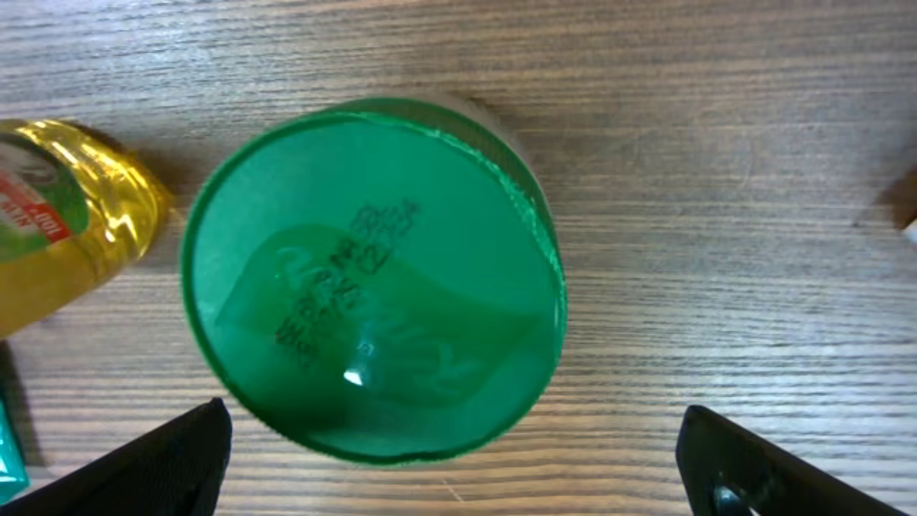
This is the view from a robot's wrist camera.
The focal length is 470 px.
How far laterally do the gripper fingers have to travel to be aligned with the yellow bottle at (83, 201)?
left 112 millimetres
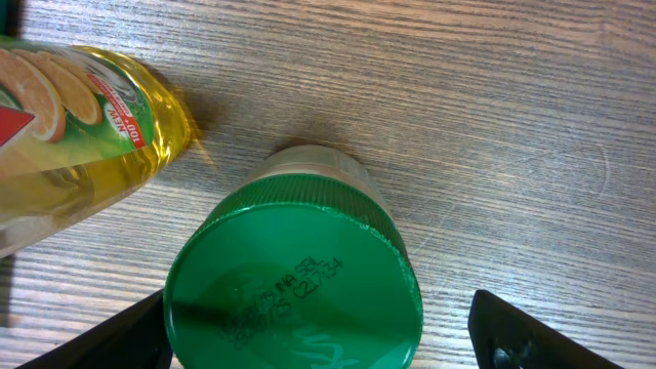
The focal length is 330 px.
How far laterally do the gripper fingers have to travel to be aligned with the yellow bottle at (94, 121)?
left 68 millimetres
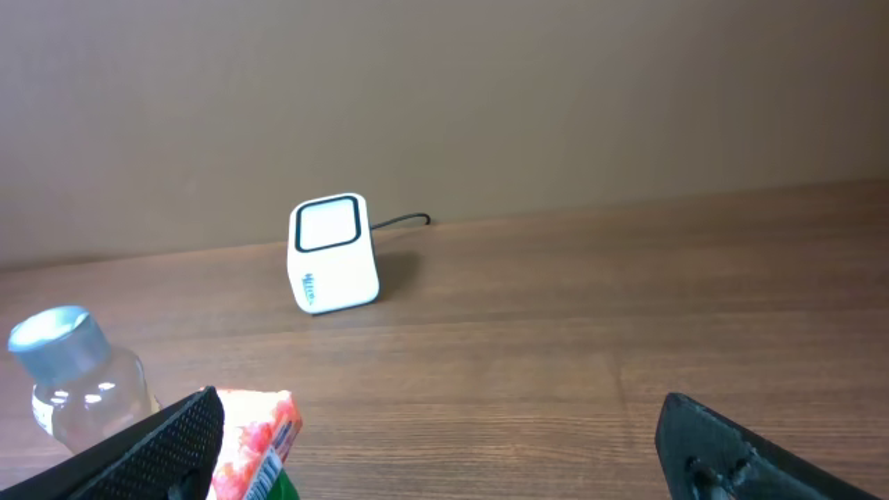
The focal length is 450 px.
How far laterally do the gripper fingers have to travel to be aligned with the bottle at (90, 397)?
left 163 millimetres
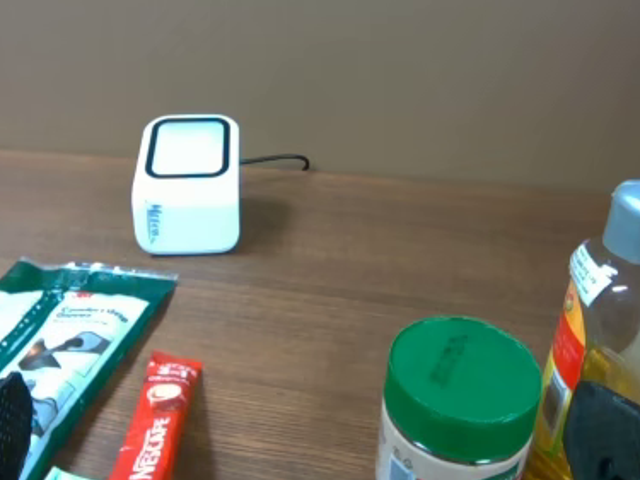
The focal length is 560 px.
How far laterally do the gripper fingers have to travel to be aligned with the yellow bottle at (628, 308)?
right 133 millimetres
